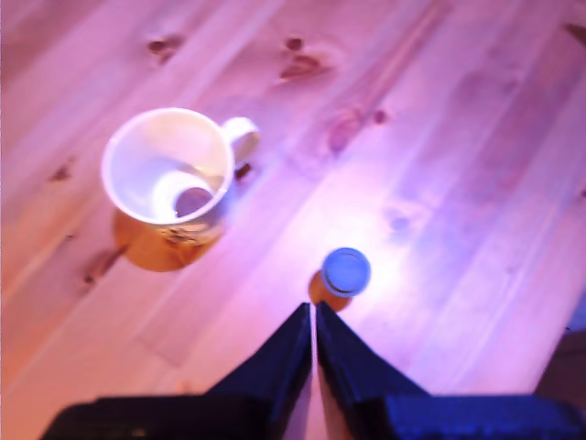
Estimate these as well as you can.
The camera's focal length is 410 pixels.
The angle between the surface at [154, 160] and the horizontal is 85°.
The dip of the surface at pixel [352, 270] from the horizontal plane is 1°.
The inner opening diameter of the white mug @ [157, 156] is 3.0 inches.
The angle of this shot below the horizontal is 73°.
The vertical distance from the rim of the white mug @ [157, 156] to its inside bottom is 2.9 inches.
